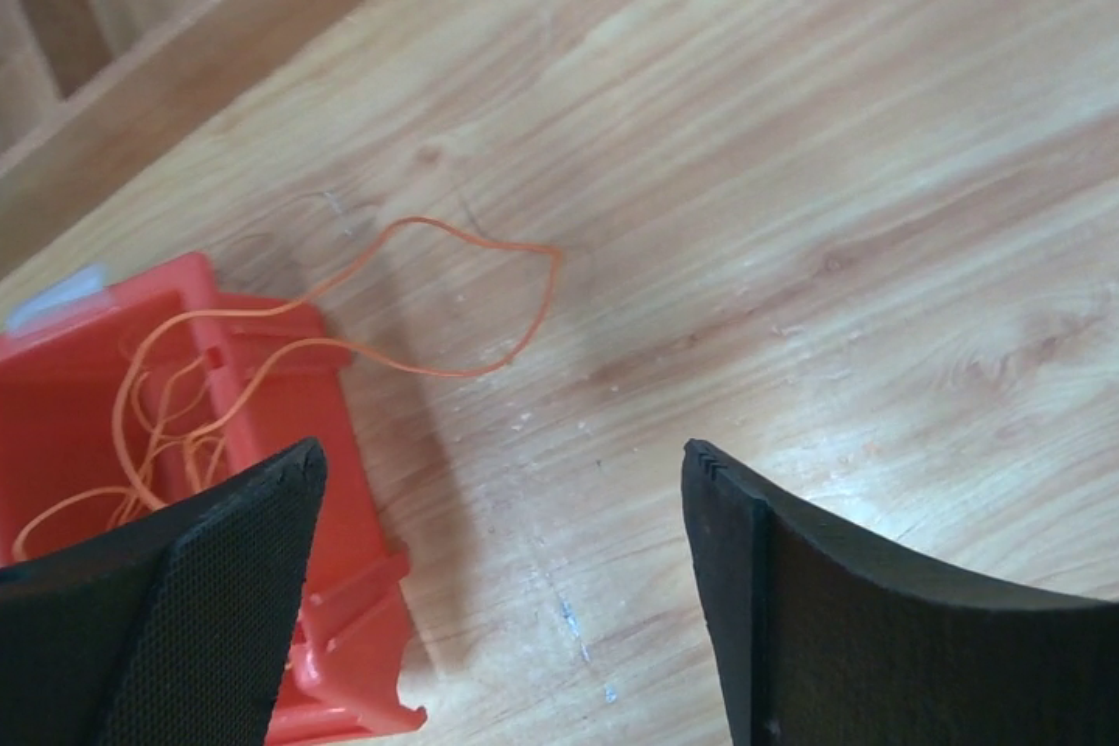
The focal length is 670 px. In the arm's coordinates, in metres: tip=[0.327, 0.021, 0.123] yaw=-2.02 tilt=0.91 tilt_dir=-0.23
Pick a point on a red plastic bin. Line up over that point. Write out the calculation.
Red plastic bin: at (27, 384)
Spot straight below the gripper: (595, 423)
Error right in the picture ≈ -0.211 m
Error up in the picture ≈ 0.015 m
Picture right, in the arm's axes = (cos(yaw), sin(yaw)) = (cos(-2.02), sin(-2.02)) = (-0.434, -0.901)
Picture up, in the arm's axes = (-sin(yaw), cos(yaw)) = (0.901, -0.434)
Move = error right × picture right + error up × picture up = -0.211 × (-0.434, -0.901) + 0.015 × (0.901, -0.434) = (0.105, 0.184) m
Target = tip + move = (0.327, 0.021) + (0.105, 0.184) = (0.432, 0.205) m
Distance to move = √(0.105² + 0.184²) = 0.212 m
Lined up already (within 0.02 m)? 0.212 ≥ 0.02, so no
